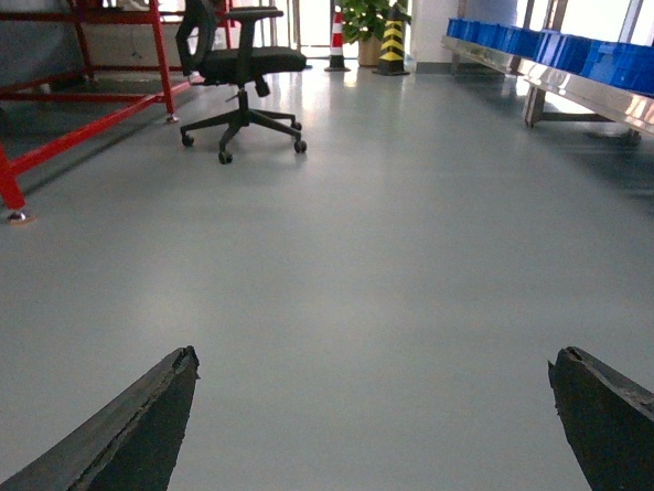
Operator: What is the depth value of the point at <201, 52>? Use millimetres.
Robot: 1893 mm.
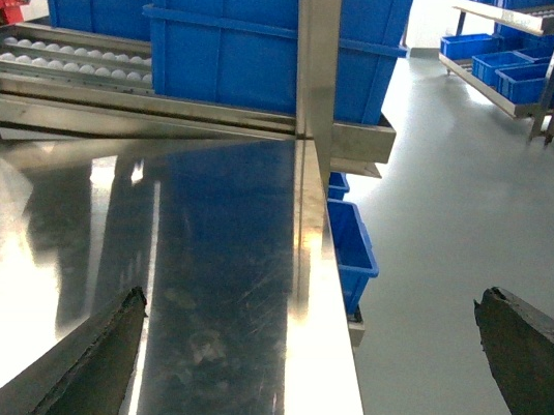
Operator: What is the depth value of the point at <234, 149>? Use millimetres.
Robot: 713 mm.
